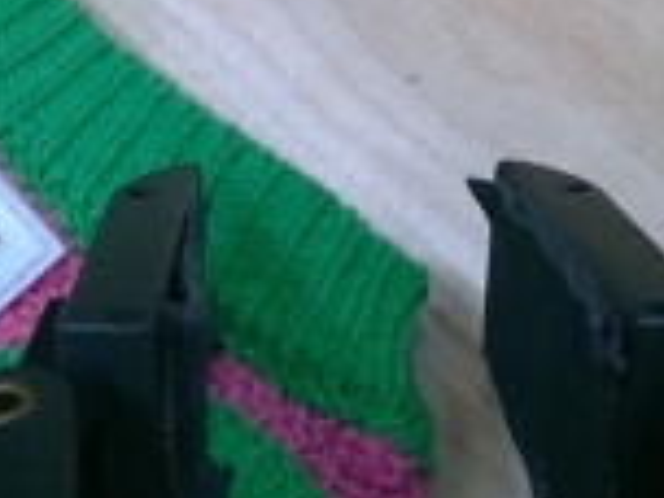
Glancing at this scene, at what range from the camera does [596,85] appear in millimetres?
131

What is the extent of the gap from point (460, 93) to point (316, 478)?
2.31 inches

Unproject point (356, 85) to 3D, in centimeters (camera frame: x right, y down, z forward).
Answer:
(0.3, -2.3, 12.9)

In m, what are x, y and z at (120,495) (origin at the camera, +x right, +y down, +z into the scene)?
(-0.015, 0.017, 0.067)

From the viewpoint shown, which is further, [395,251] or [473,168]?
[473,168]

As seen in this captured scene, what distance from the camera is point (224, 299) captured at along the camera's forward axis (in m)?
0.10

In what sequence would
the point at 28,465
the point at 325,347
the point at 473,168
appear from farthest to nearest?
the point at 473,168
the point at 325,347
the point at 28,465

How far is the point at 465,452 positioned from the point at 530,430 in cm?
1.8

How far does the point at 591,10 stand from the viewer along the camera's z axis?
0.14 metres

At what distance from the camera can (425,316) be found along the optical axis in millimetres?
105

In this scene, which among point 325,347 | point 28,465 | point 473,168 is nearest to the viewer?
point 28,465

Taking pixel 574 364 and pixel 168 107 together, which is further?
pixel 168 107

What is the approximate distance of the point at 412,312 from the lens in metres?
0.10

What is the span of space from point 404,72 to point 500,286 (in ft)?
0.15

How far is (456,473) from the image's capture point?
0.10 metres

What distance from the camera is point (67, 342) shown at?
0.07m

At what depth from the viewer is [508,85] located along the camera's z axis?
13.0cm

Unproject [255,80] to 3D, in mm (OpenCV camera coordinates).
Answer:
(-11, -23, 129)

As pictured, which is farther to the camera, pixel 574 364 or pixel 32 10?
pixel 32 10

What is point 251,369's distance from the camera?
0.324 ft

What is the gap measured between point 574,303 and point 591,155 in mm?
57

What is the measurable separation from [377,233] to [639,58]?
51mm

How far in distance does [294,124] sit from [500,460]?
5.0cm
